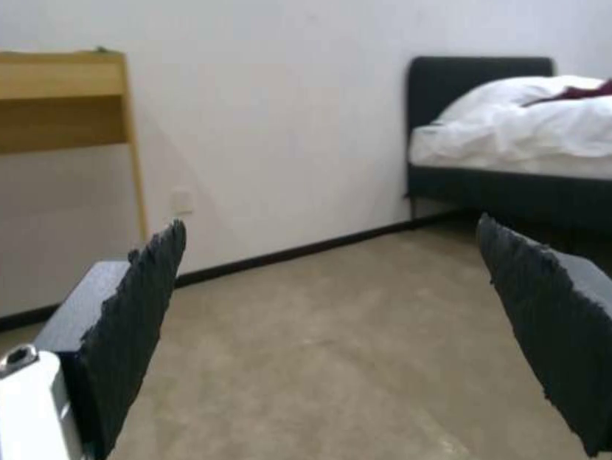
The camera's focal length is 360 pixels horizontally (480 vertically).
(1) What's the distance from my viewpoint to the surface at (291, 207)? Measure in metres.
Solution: 2.00 m or so.
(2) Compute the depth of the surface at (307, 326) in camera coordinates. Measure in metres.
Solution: Roughly 1.35 m from the viewpoint.
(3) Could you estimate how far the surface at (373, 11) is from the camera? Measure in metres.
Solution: Close to 2.09 m.
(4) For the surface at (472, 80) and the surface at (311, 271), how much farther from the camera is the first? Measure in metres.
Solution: It's 0.49 m farther away.
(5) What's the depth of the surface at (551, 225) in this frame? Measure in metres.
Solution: Looks like 1.68 m.
